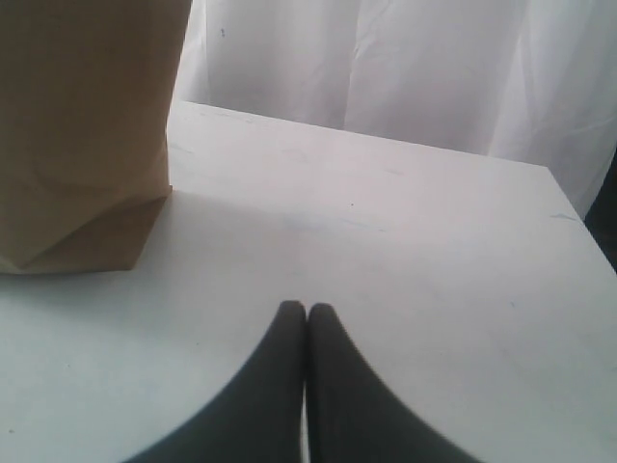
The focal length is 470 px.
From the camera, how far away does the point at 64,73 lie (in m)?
0.286

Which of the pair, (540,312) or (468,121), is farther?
(468,121)

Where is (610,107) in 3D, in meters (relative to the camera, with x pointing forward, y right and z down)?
(0.720, 0.455, -0.157)

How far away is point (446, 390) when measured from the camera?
0.330 meters

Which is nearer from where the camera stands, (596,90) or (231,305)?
(231,305)

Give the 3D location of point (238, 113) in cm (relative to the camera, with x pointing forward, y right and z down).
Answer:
(75.1, -10.8, -15.6)

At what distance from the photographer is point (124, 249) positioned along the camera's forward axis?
0.398 m

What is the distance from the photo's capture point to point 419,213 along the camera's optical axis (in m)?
0.541

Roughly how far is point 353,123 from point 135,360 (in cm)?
57.6

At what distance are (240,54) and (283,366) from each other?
75.3 cm

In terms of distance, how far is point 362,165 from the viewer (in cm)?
63.8

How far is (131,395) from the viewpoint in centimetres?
29.9

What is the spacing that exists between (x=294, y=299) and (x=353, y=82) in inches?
18.82

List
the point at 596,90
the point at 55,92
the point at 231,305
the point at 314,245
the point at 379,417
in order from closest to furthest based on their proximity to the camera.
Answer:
the point at 379,417, the point at 55,92, the point at 231,305, the point at 314,245, the point at 596,90

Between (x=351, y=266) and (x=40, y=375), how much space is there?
0.841 ft

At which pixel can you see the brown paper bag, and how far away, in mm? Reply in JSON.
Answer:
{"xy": [81, 134], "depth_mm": 314}

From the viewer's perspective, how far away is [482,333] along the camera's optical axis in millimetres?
384

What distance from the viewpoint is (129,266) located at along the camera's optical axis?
398 mm
